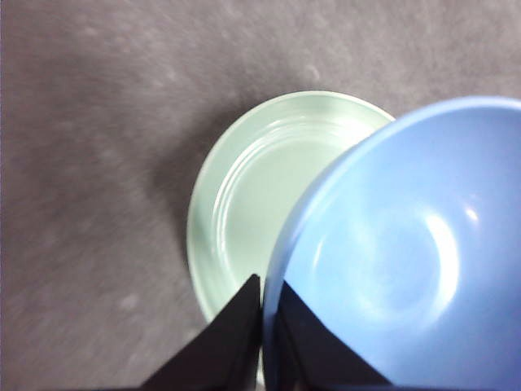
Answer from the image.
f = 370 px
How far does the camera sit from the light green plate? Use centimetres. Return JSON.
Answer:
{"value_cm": 25.4}
